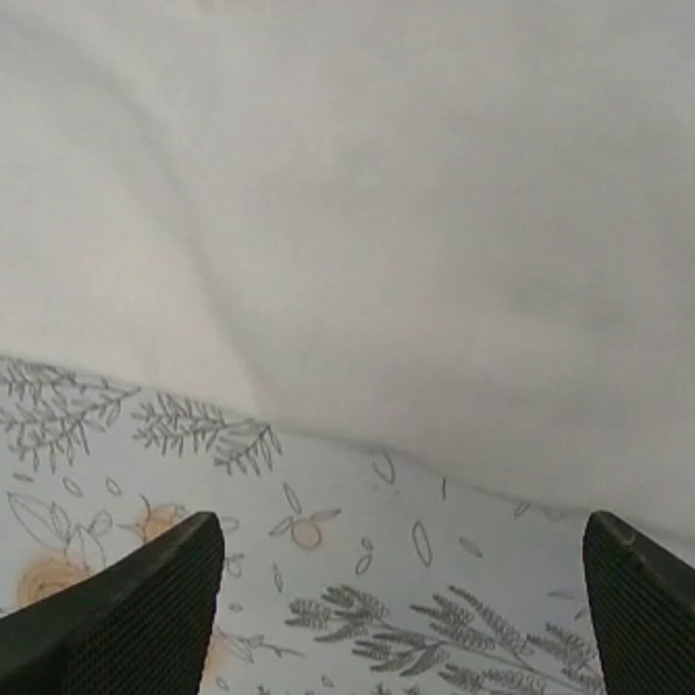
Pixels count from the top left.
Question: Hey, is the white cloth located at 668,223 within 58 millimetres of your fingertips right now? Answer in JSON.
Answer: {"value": false}

